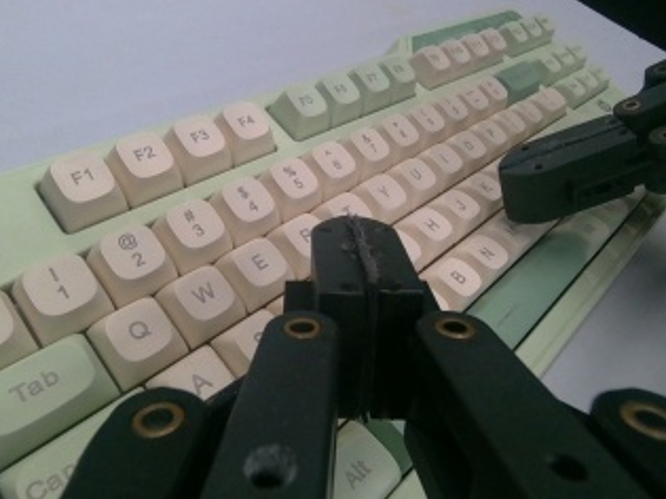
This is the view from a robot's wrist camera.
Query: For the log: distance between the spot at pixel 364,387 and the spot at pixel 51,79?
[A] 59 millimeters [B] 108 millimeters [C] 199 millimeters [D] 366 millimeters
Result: C
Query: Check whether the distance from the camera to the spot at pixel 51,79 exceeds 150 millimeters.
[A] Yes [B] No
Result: A
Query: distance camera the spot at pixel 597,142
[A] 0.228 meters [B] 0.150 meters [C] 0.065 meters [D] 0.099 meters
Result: B
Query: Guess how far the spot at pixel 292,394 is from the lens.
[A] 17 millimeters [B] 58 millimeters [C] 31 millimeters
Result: B
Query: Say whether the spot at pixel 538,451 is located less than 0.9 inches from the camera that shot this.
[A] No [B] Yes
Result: A
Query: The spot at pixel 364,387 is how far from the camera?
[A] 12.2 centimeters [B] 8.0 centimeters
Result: B
